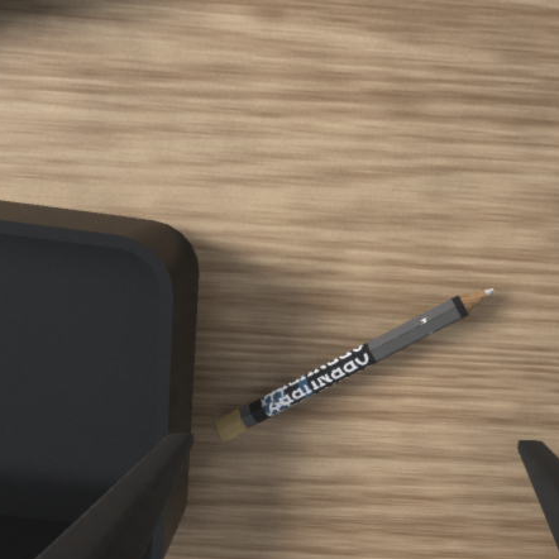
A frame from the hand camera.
how far is the surface at column 199, row 511 off the gripper centerline, left or right? Looks like 2.6 inches left.
how far is the pencil off the gripper centerline, left or right? Looks like 0.1 inches left.
how far is the surface at column 505, row 416 off the gripper centerline, left or right? Looks like 2.3 inches right.
Operator here: in the gripper camera, should I jog up or down to aim at the surface at column 199, row 511? Down, as the camera sees it.
Along the approach direction, how far is the pencil past the fingertips? Roughly 1.8 inches.
Quick check: fingertips to the surface at column 505, row 416, along the approach axis, how far? 2.2 inches forward.
